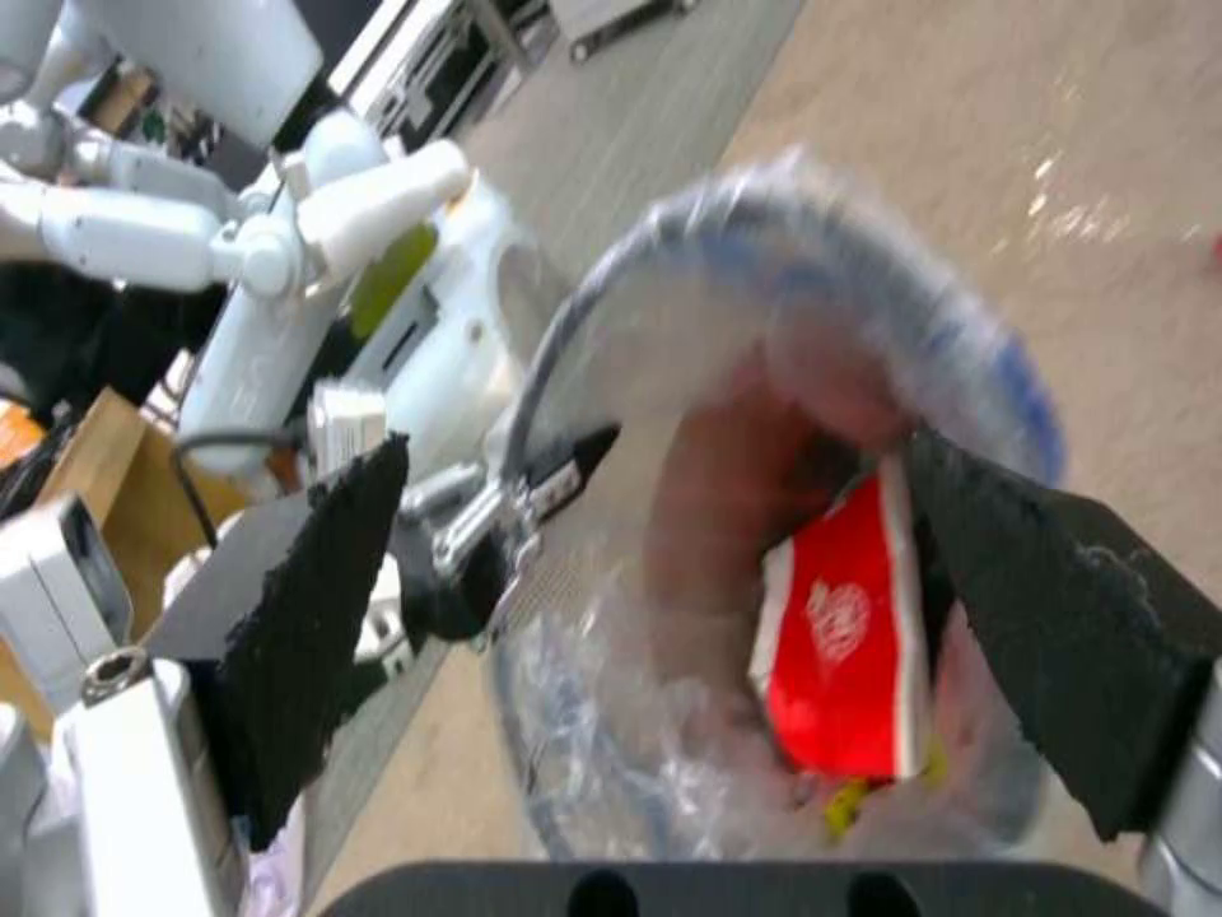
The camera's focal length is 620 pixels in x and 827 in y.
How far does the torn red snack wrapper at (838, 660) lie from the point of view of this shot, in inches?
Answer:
14.3 inches.
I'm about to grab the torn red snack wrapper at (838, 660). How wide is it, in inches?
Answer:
4.0 inches.
